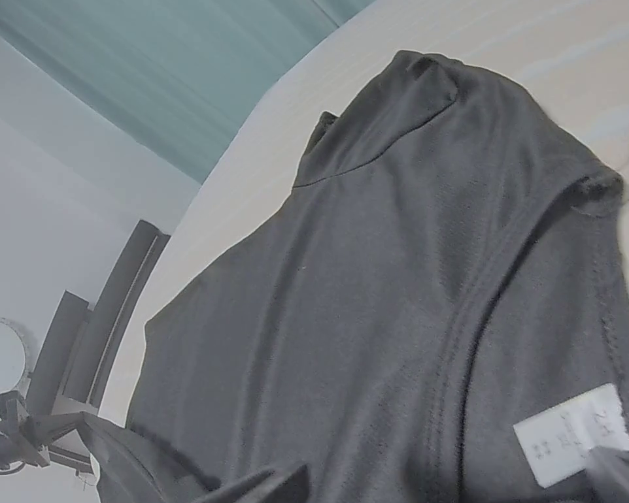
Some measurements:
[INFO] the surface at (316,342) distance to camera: 17.5 cm
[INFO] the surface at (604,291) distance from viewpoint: 7.5 cm
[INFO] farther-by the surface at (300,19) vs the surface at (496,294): 136.1 cm
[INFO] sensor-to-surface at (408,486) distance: 9.1 cm
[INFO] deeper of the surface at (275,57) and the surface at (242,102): the surface at (242,102)
